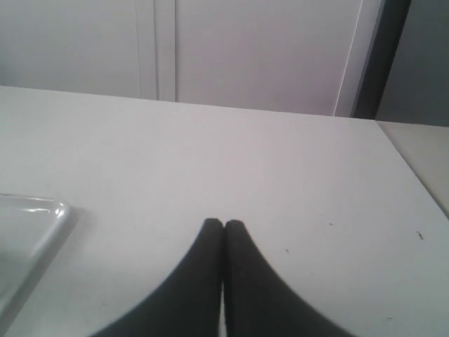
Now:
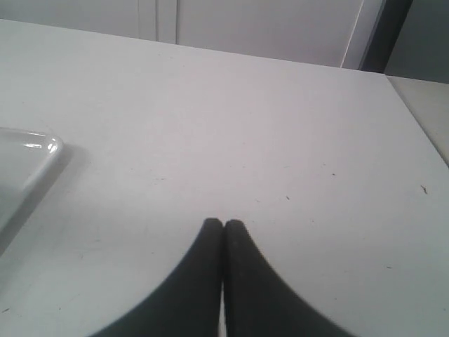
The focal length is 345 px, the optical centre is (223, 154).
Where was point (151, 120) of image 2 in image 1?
[154, 178]
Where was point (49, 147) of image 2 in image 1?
[57, 211]
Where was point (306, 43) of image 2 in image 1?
[299, 93]
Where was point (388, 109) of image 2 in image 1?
[380, 156]
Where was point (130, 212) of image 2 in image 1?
[135, 273]
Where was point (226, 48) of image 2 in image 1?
[223, 101]
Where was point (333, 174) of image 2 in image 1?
[330, 224]
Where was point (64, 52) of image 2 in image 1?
[71, 117]
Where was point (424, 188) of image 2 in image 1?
[419, 234]
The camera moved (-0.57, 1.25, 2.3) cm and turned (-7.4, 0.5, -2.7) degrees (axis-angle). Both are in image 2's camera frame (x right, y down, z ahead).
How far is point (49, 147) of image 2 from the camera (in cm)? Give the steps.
In image 1: (57, 211)
Lens distortion: small
Without the rotation = (57, 211) rotated by (7.4, -0.5, 2.7) degrees = (54, 158)
Parallax in y = 158 - 147 = 11 px
Pixels from centre = 158 - 154 = 4 px
Depth = (focal length * move down - pixels from centre * move ahead) / parallax = (345 * 1.25 - 4 * 2.3) / 11 = (431.25 - 9.2) / 11 = 422.05 / 11 = 38.4 cm
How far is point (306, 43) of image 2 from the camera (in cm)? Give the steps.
In image 1: (299, 93)
Lens distortion: small
Without the rotation = (299, 93) rotated by (7.4, -0.5, 2.7) degrees = (302, 50)
Parallax in y = 50 - 43 = 7 px, too small to triangulate
Depth ~ 108.5 cm
